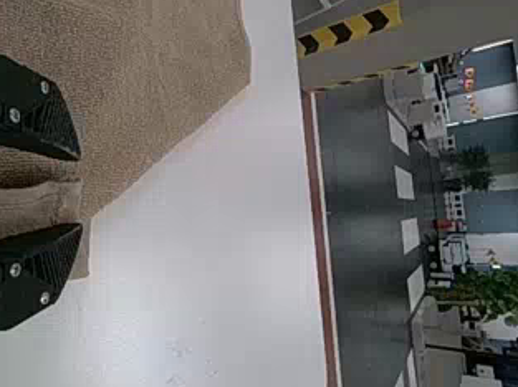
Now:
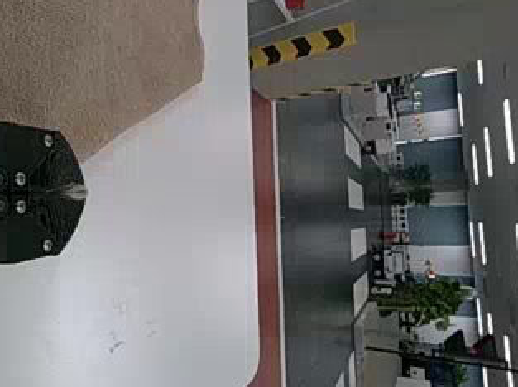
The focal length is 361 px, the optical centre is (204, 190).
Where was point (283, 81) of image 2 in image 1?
[323, 71]
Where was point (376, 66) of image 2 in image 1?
[424, 46]
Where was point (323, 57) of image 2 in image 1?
[365, 41]
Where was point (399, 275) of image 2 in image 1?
[458, 266]
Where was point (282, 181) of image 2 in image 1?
[325, 174]
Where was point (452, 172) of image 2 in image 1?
[514, 153]
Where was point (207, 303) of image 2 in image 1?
[270, 329]
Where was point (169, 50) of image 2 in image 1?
[214, 52]
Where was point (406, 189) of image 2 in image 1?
[460, 174]
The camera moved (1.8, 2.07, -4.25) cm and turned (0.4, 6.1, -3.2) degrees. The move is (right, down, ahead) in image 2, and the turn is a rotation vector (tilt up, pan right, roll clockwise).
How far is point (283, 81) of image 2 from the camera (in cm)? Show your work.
In image 1: (323, 71)
Lens distortion: small
With the camera's turn undone = (323, 71) rotated by (-0.4, -6.1, 3.2) degrees = (288, 83)
Parallax in x = 288 - 283 = 5 px, too small to triangulate
Depth by eye: about 262.5 cm
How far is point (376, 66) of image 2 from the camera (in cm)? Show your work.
In image 1: (424, 46)
Lens distortion: small
With the camera's turn undone = (424, 46) rotated by (-0.4, -6.1, 3.2) degrees = (381, 68)
Parallax in x = 381 - 376 = 5 px, too small to triangulate
Depth by eye: about 238.6 cm
